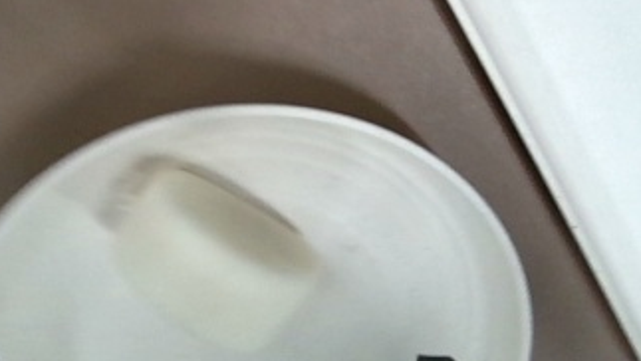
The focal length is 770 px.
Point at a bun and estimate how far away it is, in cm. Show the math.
Pixel: (209, 256)
Endpoints: (130, 195), (290, 315)
Span in the image = sqrt((290 - 130)^2 + (315 - 195)^2) = 200 px
Actual span ≈ 7.0 cm
Distance from the camera = focal length * actual span / span in the image = 770 * 7.0 / 200 = 26.9 cm
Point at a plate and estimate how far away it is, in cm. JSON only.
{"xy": [407, 308], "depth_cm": 27.8}
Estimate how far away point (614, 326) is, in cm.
29.7
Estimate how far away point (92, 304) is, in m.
0.266
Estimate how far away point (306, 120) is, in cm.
23.8
